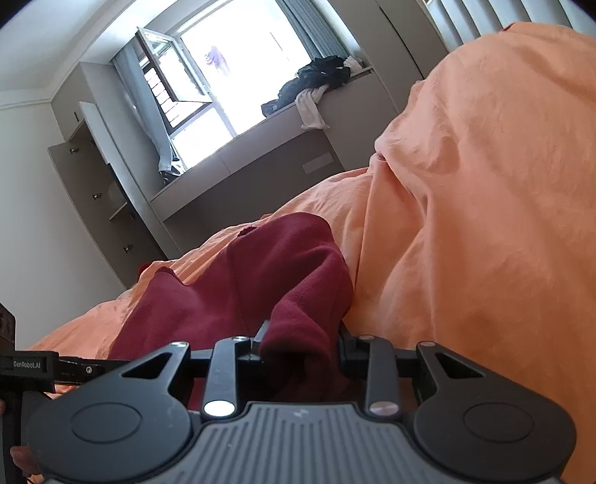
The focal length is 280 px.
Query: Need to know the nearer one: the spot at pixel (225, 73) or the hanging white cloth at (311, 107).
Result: the hanging white cloth at (311, 107)
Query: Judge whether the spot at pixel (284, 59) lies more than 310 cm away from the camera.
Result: no
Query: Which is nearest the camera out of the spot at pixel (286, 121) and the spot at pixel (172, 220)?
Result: the spot at pixel (286, 121)
